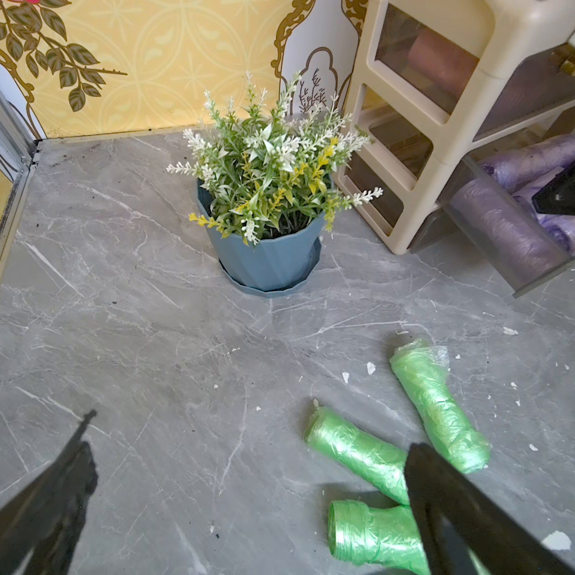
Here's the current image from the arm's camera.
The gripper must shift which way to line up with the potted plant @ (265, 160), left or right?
Right.
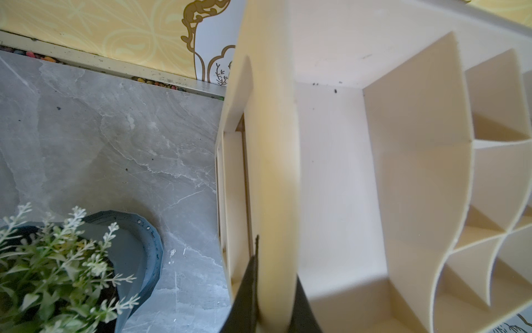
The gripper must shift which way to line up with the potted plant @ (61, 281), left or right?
Left.
